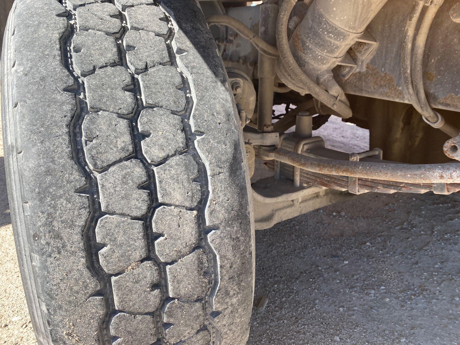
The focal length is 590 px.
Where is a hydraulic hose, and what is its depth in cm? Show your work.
Location: (244, 33)
Opposite edges: (210, 16), (278, 54)
Size in pixels = sqrt((278 - 210)^2 + (54 - 16)^2) = 78 px
Actual size ≈ 16.6 cm
Distance from the camera = focal length * actual size / size in pixels = 590 * 16.6 / 78 = 125.6 cm
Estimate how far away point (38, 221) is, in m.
0.885
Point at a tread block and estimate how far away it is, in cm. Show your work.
Location: (120, 242)
Opposite edges: (120, 215), (120, 271)
Size in pixels = 271 - 215 = 56 px
Actual size ≈ 8.6 cm
Distance from the camera = focal length * actual size / size in pixels = 590 * 8.6 / 56 = 90.6 cm
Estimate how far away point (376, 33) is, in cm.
113.7
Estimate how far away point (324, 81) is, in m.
1.191
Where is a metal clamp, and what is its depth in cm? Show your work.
Location: (356, 159)
Opposite edges: (348, 191), (374, 148)
Size in pixels = sqrt((374 - 348)^2 + (191 - 148)^2) = 50 px
Actual size ≈ 10.5 cm
Distance from the camera = focal length * actual size / size in pixels = 590 * 10.5 / 50 = 123.9 cm
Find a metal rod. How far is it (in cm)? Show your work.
Location: (266, 68)
Opposite edges: (264, 131), (269, 3)
Size in pixels = sqrt((269 - 264)^2 + (131 - 3)^2) = 128 px
Actual size ≈ 28.5 cm
Distance from the camera = focal length * actual size / size in pixels = 590 * 28.5 / 128 = 131.4 cm
